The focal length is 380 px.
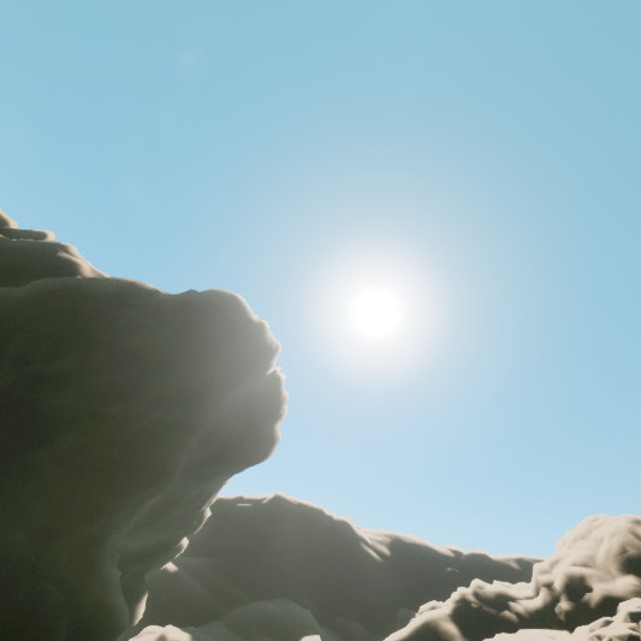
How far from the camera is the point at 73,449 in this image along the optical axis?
1453 centimetres

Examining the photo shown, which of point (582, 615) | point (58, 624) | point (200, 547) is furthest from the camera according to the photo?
point (200, 547)

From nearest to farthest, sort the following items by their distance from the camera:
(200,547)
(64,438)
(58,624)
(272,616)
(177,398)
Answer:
(58,624) → (64,438) → (177,398) → (272,616) → (200,547)

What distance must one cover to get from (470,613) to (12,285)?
127 ft

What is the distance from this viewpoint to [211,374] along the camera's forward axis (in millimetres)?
18954

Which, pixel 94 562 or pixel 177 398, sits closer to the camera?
pixel 94 562

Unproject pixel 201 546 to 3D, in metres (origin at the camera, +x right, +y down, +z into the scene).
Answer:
(-15.03, 28.31, 47.09)

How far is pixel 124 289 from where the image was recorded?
2014cm

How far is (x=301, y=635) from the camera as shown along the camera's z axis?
31.7m

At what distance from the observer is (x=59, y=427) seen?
571 inches

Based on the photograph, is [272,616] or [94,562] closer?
[94,562]

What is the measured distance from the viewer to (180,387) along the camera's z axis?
17.8 m

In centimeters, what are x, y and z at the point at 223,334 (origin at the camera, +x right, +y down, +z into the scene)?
(-542, 85, 2078)

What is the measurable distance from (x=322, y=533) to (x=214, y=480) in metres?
30.3

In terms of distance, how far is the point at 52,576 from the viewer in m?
11.7

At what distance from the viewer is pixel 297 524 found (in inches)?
1893

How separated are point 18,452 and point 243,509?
38854mm

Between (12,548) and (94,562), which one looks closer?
(12,548)

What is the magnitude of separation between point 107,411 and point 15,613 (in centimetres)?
701

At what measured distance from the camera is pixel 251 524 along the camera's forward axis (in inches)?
1850

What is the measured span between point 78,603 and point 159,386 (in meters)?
8.03

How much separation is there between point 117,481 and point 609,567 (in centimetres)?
3161

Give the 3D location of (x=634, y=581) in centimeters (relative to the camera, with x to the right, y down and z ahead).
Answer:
(1913, 1608, 2485)
